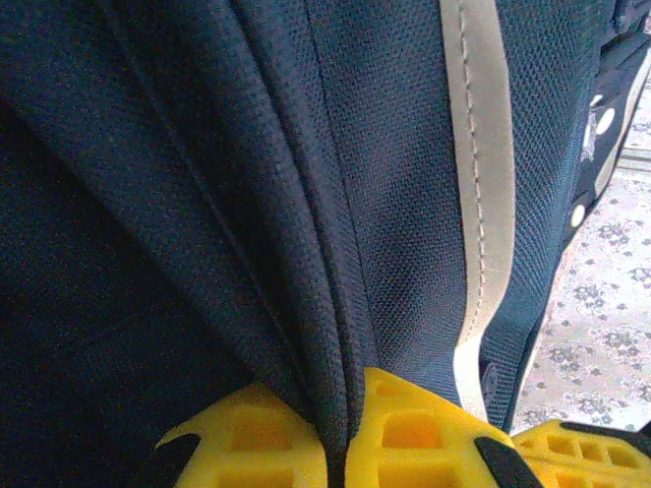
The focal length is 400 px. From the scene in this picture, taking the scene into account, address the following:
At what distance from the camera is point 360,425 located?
6.7cm

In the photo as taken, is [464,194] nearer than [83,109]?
No

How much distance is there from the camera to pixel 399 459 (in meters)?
0.058

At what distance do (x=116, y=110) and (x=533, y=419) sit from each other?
801mm

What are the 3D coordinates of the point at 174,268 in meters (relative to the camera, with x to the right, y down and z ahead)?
(-0.025, 0.004, 0.067)

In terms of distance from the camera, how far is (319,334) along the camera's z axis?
0.218 ft

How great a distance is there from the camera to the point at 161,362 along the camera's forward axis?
0.091 m

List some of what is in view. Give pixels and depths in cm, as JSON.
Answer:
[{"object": "navy fabric", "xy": [204, 203], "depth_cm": 6.4}]

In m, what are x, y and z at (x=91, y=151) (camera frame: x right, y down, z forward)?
(-0.036, -0.014, 0.062)

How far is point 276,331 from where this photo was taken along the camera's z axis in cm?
7.0

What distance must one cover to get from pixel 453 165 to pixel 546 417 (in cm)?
73.2

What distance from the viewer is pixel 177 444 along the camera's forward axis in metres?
0.061

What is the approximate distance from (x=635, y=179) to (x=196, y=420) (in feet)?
2.761

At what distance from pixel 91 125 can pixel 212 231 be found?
0.079ft

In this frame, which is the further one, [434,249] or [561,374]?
[561,374]

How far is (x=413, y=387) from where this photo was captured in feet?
0.262

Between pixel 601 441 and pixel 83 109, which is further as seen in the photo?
pixel 601 441

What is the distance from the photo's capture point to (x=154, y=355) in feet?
0.295
